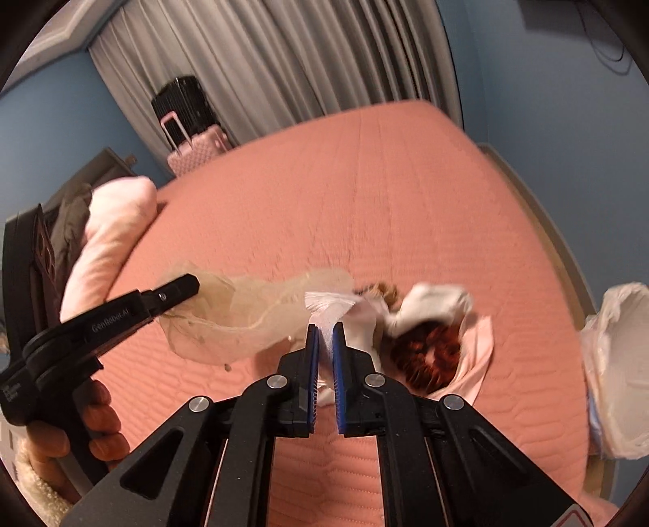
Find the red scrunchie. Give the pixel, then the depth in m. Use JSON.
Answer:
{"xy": [430, 357], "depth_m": 0.225}

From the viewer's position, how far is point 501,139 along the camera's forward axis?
101.5cm

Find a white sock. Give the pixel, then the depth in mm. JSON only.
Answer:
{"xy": [434, 302], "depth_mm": 207}

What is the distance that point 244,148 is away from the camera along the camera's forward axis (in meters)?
1.112

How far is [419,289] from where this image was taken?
22.0 cm

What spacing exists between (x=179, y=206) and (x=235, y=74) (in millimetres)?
990

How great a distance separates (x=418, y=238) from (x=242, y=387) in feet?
1.026

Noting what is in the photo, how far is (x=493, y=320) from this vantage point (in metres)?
0.226

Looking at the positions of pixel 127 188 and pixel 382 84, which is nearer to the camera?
pixel 127 188

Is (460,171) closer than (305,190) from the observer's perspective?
Yes

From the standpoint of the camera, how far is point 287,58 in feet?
3.422

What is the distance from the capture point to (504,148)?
3.326 ft

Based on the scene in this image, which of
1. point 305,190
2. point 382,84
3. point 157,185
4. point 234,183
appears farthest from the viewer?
point 157,185

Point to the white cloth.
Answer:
(337, 304)

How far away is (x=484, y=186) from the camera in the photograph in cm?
36.8

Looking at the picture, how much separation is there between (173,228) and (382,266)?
29.75 inches

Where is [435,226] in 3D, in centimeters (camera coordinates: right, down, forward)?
(16.5, -6.8, 34.5)

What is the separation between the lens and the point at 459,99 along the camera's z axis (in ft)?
3.565

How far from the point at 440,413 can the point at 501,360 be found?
202 mm

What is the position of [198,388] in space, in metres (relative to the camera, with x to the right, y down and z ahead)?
(-0.177, 0.165, 0.294)
